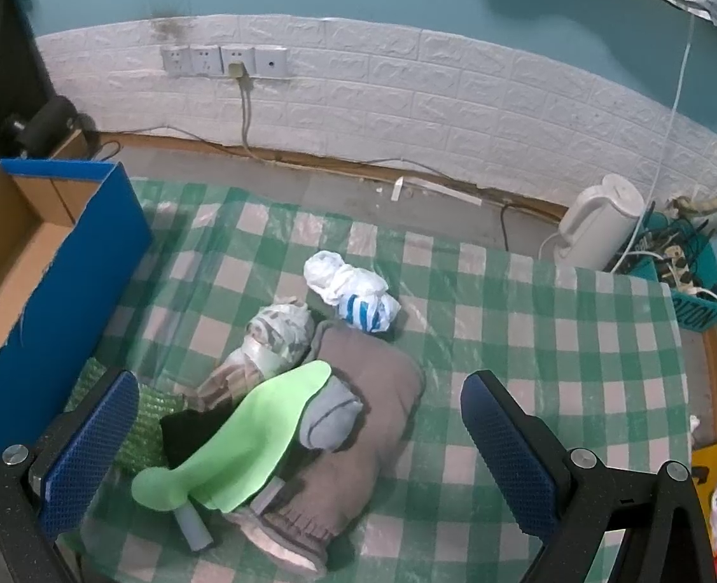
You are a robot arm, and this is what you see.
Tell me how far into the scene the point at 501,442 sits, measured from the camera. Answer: The depth is 8.9 centimetres.
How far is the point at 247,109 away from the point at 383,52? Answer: Around 38.7 centimetres, point to point.
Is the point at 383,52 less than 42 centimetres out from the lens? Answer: No
